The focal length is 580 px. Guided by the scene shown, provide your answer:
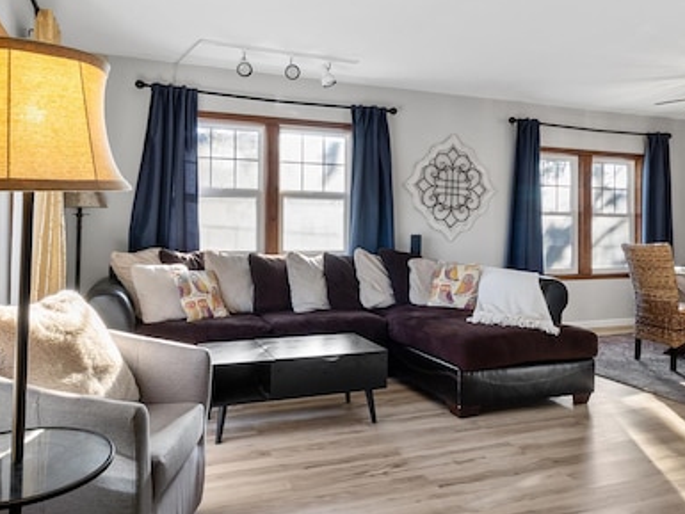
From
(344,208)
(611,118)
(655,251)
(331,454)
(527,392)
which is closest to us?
(331,454)

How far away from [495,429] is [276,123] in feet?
10.3

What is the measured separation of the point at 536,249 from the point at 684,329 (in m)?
1.76

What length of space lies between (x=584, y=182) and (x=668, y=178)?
100cm

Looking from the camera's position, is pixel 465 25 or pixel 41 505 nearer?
pixel 41 505

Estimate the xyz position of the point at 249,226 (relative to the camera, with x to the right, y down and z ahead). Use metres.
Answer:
(-0.81, -0.27, 5.04)

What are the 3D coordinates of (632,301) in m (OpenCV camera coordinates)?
(3.29, 0.50, 6.65)

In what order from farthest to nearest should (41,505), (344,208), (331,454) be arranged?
(344,208), (331,454), (41,505)

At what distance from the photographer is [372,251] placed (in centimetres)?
520

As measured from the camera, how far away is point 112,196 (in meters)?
4.56

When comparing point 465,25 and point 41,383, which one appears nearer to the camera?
point 41,383

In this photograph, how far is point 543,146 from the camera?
619cm

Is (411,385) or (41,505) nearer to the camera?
(41,505)

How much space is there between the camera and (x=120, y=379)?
2068mm

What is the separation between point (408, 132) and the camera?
5505mm

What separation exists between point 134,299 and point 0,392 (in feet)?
7.88

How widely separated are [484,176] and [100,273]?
3717 mm

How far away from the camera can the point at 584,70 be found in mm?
4768

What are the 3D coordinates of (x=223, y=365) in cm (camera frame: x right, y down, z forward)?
(-59, 53, 287)

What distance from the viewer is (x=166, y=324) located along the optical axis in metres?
3.65

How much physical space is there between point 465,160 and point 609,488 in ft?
12.5

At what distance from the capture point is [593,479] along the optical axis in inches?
102

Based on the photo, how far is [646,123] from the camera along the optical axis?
6633 mm
